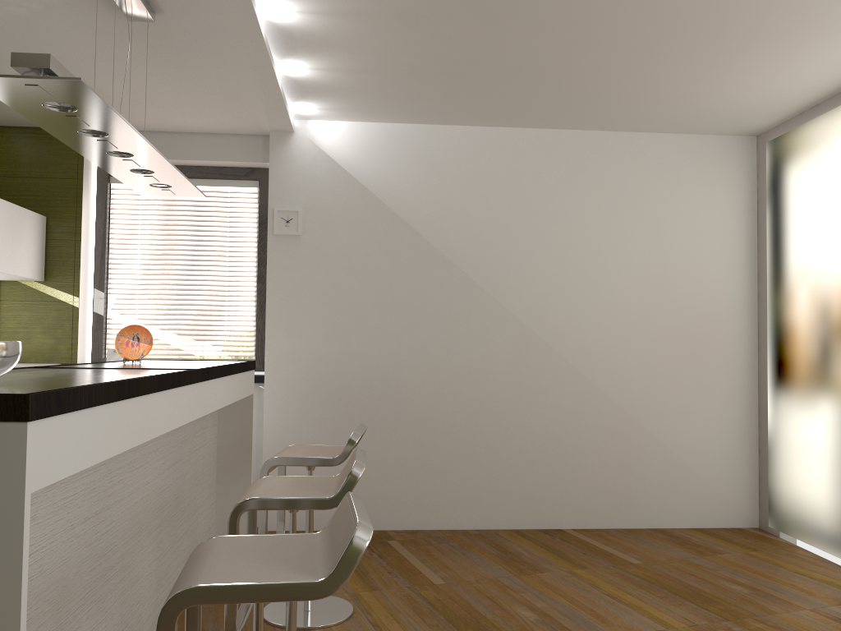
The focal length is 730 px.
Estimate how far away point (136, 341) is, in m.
3.603
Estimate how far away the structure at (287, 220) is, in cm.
488.4
